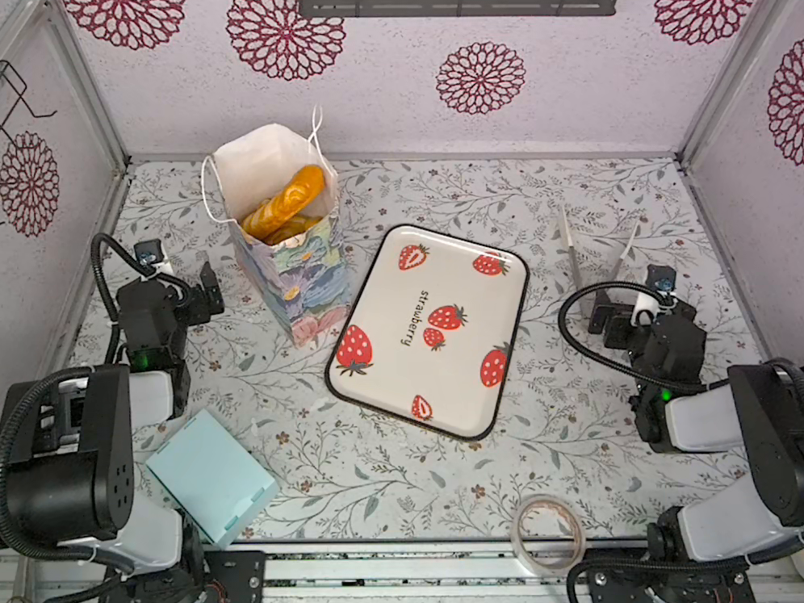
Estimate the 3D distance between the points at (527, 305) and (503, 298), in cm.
4.3
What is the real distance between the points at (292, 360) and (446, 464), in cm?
28.4
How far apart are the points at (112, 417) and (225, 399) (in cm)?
45.3
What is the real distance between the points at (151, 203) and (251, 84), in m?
0.30
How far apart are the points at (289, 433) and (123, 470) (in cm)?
41.9
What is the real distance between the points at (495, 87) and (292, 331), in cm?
60.5
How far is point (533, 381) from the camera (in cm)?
93.5
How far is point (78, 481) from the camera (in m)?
0.45
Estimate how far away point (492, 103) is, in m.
1.20
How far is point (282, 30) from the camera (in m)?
1.06
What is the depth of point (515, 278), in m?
1.05
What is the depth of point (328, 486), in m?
0.84
